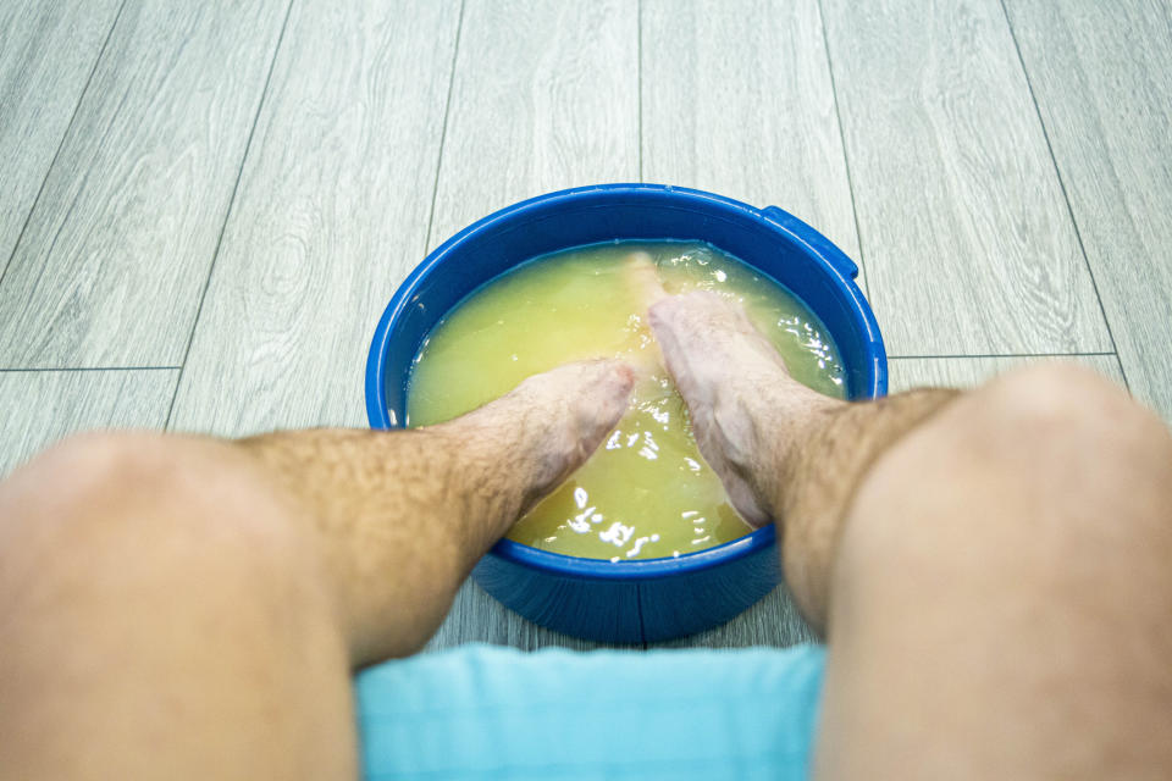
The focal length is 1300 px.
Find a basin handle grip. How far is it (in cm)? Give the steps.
Location: (813, 241)
Opposite edges: (766, 206), (857, 273)
Span in the image = √((857 − 766)² + (273 − 206)²) = 113 px
Physical span ≈ 8.2 cm
Depth = focal length × physical span ÷ span in the image = 1300 × 8.2 ÷ 113 = 94.3 cm
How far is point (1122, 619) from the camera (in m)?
0.59
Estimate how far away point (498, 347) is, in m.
0.99
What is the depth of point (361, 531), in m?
0.69
